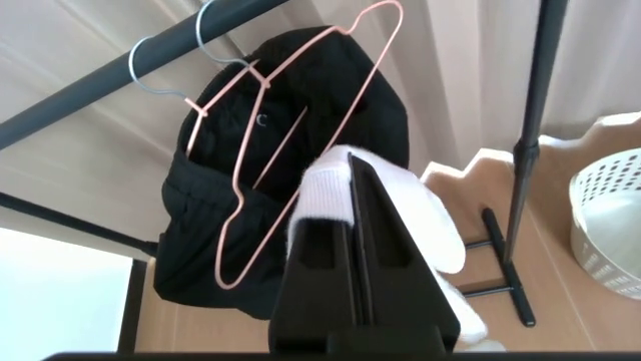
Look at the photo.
Estimate how far the spot at (331, 136) lies from the spot at (577, 213) in the physical scene.
A. 791 mm
B. 1407 mm
C. 4450 mm
D. 2502 mm

A.

Estimate how far the spot at (79, 189) lies from the spot at (79, 274) in the physical scene.
A. 561 mm
B. 1205 mm

A.

Estimate how far the spot at (189, 162) lies from the spot at (599, 171) in the physical scene.
A. 113 mm
B. 242 mm
C. 1105 mm
D. 517 mm

C.

For the spot at (331, 136) and the spot at (394, 59), which is farther from the camera?
A. the spot at (394, 59)
B. the spot at (331, 136)

A.

Find the depth of the spot at (79, 189).
A. 1164 mm
B. 718 mm
C. 1886 mm

A.

Tell me how far into the scene the spot at (189, 162) sits, measured from the camera.
A. 218 mm
B. 392 mm

B.

Could you estimate how far the spot at (577, 213) is from the camera?
A. 1605 mm
B. 2946 mm
C. 874 mm
D. 476 mm

C.

Depth to the spot at (599, 171), please.
A. 487 mm
B. 928 mm
C. 256 mm

B.

